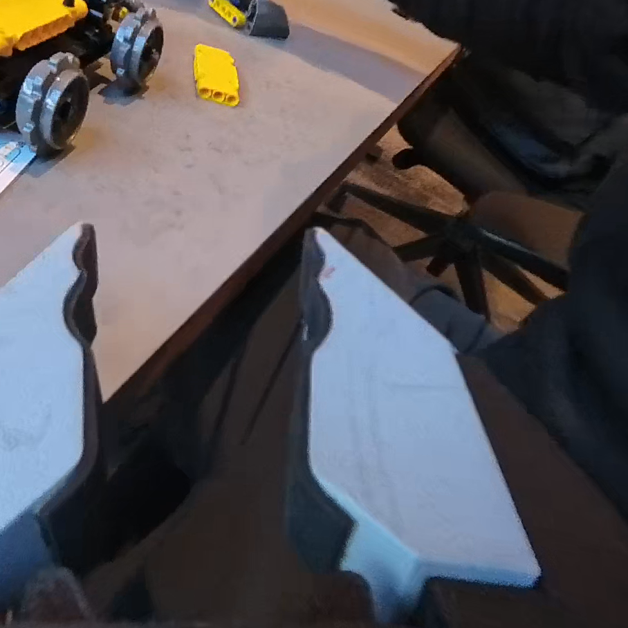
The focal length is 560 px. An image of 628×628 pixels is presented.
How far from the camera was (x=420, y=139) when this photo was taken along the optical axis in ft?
3.602

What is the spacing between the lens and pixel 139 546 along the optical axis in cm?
14.9

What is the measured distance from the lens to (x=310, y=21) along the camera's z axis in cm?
47.1

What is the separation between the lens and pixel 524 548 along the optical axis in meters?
0.072

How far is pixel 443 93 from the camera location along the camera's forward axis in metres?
1.131

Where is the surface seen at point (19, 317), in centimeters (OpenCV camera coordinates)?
(-5.3, 0.1, 9.0)

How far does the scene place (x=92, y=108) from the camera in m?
0.246

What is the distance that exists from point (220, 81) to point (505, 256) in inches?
9.67

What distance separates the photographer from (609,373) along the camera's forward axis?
221 millimetres

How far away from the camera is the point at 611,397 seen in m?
0.219

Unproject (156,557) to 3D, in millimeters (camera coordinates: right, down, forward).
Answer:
(-46, 68, 156)

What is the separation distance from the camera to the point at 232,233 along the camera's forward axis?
0.750ft

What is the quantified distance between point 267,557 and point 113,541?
50 mm

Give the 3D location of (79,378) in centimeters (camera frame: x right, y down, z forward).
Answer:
(-3.7, 1.0, 8.2)
